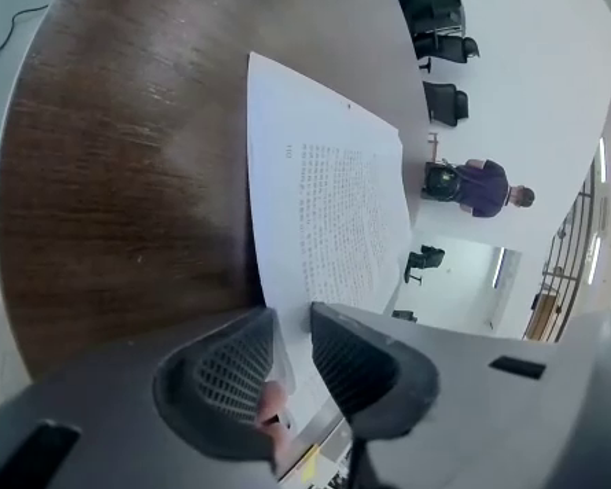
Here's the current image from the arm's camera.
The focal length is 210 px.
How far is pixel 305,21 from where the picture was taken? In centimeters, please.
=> Maybe 8.4 centimeters.
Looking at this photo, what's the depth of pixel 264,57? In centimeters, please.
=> Pixel 264,57 sits about 7.5 centimeters away.
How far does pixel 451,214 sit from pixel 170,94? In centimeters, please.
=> Straight line: 273.5 centimeters.
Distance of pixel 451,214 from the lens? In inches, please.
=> 84.5 inches or so.
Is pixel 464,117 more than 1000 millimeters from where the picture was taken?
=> Yes.
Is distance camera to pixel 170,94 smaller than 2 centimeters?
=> No.
